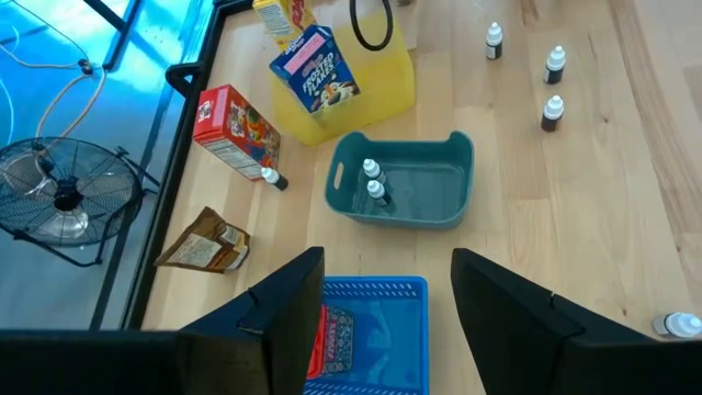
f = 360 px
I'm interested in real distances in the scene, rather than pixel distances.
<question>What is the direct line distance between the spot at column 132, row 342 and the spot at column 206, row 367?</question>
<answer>about 9mm</answer>
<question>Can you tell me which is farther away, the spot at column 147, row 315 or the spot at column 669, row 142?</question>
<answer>the spot at column 147, row 315</answer>
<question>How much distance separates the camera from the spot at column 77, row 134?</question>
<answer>about 2332mm</answer>
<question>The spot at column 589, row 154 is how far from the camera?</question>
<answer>about 372mm</answer>
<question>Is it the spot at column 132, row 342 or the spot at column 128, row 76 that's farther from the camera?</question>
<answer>the spot at column 128, row 76</answer>
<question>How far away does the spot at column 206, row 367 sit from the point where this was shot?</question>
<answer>about 40mm</answer>
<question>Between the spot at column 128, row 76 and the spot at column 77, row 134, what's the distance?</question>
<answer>about 514mm</answer>
